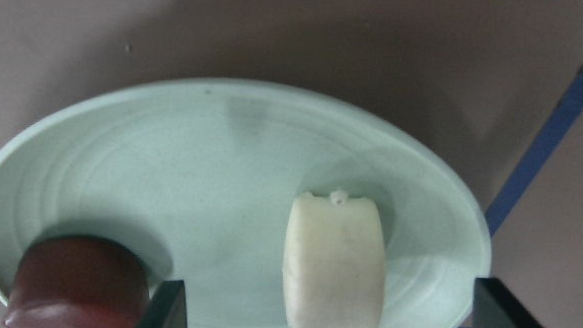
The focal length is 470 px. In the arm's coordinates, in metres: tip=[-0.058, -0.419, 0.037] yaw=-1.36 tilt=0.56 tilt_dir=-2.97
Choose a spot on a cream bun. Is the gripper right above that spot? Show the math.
Cream bun: at (335, 264)
Spot straight below the gripper: (325, 280)
Gap right in the picture ≈ 0.004 m
Gap up in the picture ≈ 0.003 m
Picture right, in the arm's axes = (cos(yaw), sin(yaw)) = (cos(-1.36), sin(-1.36)) = (0.209, -0.978)
Picture up, in the arm's axes = (-sin(yaw), cos(yaw)) = (0.978, 0.209)
Move = gap right × picture right + gap up × picture up = 0.004 × (0.209, -0.978) + 0.003 × (0.978, 0.209) = (0.004, -0.003) m
Goal = tip + move = (-0.058, -0.419) + (0.004, -0.003) = (-0.054, -0.422) m
Distance to move = √(0.004² + (-0.003)²) = 0.005 m
Lined up (within 0.02 m)? 0.005 < 0.02, so yes
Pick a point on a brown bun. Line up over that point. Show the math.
Brown bun: at (77, 292)
Spot straight below the gripper: (325, 280)
Gap right in the picture ≈ -0.092 m
Gap up in the picture ≈ -0.015 m
Picture right, in the arm's axes = (cos(yaw), sin(yaw)) = (cos(-1.36), sin(-1.36)) = (0.209, -0.978)
Picture up, in the arm's axes = (-sin(yaw), cos(yaw)) = (0.978, 0.209)
Move = gap right × picture right + gap up × picture up = -0.092 × (0.209, -0.978) + (-0.015) × (0.978, 0.209) = (-0.034, 0.087) m
Goal = tip + move = (-0.058, -0.419) + (-0.034, 0.087) = (-0.092, -0.332) m
Distance to move = √((-0.034)² + 0.087²) = 0.093 m
Lined up before moving (within 0.02 m)? 0.093 ≥ 0.02, so no
